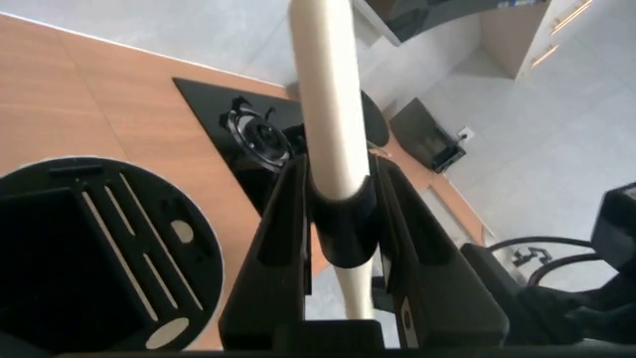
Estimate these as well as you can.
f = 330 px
The distance between the lens and the black gas cooktop located at (248, 129) is 65.0 centimeters.
Pixel (512, 100) sits 163.5 centimeters from the camera.
The z-distance from the camera to pixel (133, 182) is 23.0 centimeters.
The camera is separated from pixel (223, 52) by 73.7 centimeters.
In this photo, of pixel (216, 181) and pixel (405, 123), the more distant one is pixel (405, 123).
Pixel (136, 125) lies at roughly 49.5 centimeters from the camera.
